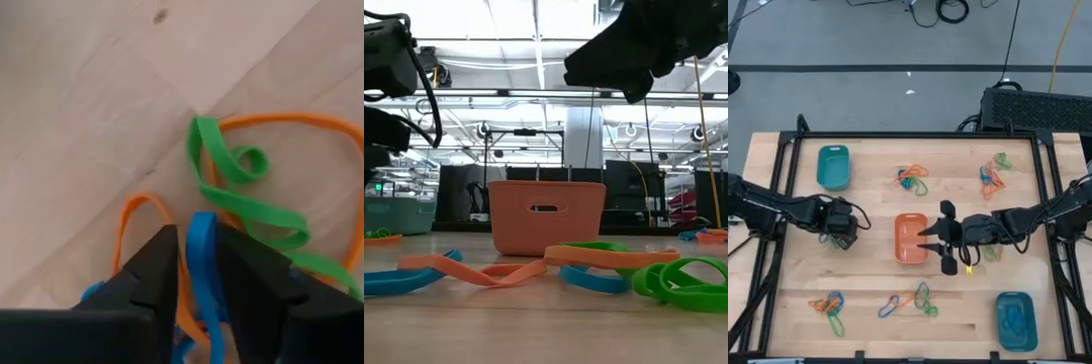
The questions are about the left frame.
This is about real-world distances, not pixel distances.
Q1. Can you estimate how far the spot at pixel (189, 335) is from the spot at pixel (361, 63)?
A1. 10.9 cm

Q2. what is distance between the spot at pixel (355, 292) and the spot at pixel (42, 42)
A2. 14.2 cm

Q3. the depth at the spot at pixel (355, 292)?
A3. 11.0 cm

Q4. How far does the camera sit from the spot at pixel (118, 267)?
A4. 12.2 cm

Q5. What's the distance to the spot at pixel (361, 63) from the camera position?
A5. 11.4 cm

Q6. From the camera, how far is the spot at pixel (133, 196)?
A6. 12.0 cm

